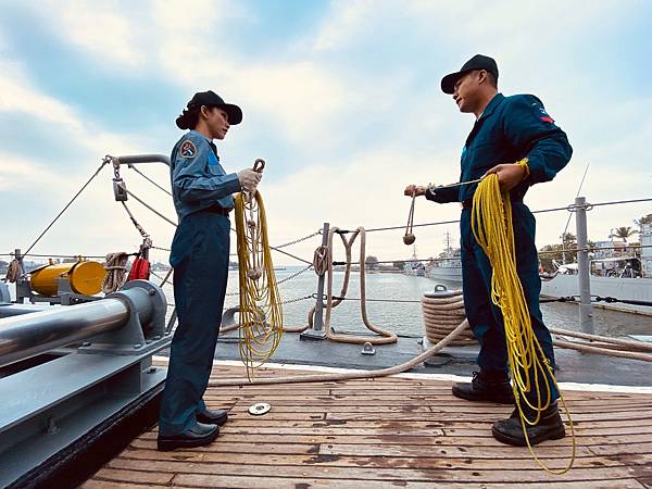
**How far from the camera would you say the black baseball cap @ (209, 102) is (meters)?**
2.04

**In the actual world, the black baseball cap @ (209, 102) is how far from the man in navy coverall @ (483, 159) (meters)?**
1.31

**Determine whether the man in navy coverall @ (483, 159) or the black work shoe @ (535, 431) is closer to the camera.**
black work shoe

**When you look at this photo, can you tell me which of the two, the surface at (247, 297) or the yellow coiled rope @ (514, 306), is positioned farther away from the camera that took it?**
surface at (247, 297)

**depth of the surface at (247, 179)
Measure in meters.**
1.86

